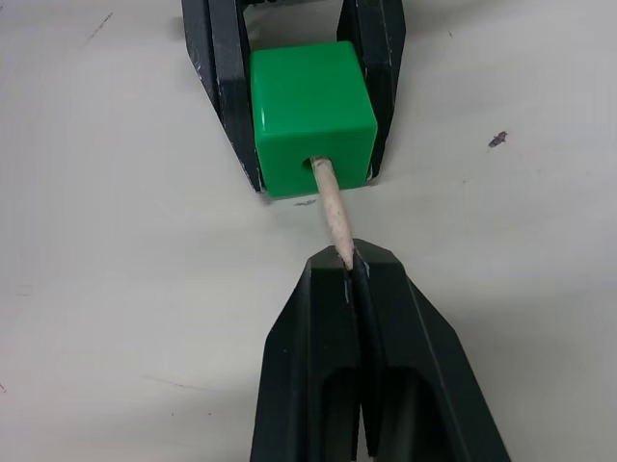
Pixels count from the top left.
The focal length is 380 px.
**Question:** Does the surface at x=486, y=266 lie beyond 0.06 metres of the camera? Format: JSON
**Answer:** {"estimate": true}

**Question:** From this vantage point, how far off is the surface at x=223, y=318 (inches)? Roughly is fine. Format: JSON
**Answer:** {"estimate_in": 4}

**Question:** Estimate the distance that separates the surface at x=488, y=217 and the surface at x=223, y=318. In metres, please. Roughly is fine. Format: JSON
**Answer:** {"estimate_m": 0.08}

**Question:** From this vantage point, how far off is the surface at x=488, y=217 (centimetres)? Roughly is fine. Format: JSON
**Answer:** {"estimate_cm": 10}

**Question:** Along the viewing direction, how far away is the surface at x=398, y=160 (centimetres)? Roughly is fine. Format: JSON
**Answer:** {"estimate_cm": 11}

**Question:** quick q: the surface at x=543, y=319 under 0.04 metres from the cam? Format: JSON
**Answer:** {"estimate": false}

